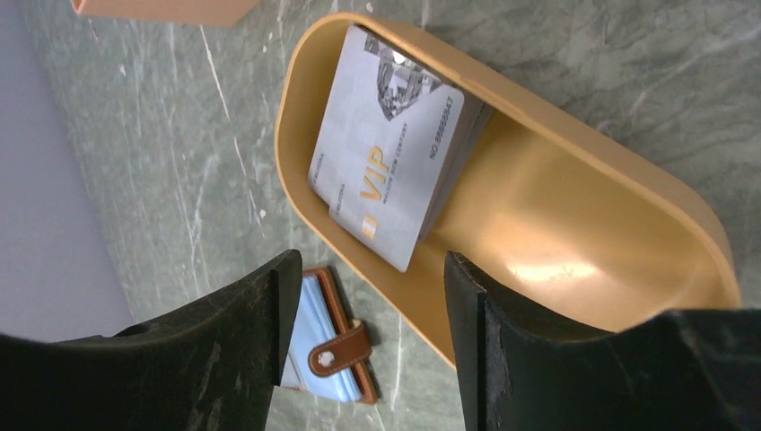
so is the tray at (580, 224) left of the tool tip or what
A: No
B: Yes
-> A
